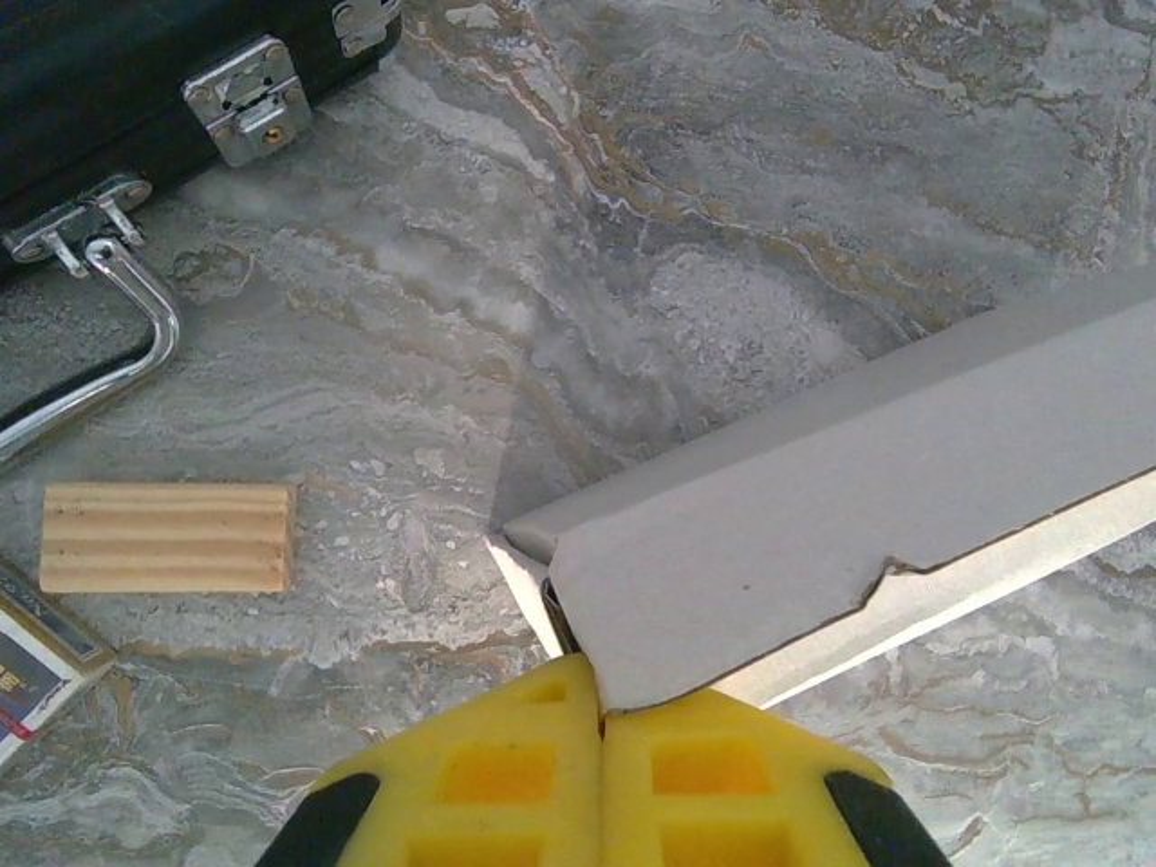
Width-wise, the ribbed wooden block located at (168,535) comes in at 1.1 inches.
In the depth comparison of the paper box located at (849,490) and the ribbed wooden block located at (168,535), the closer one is the paper box.
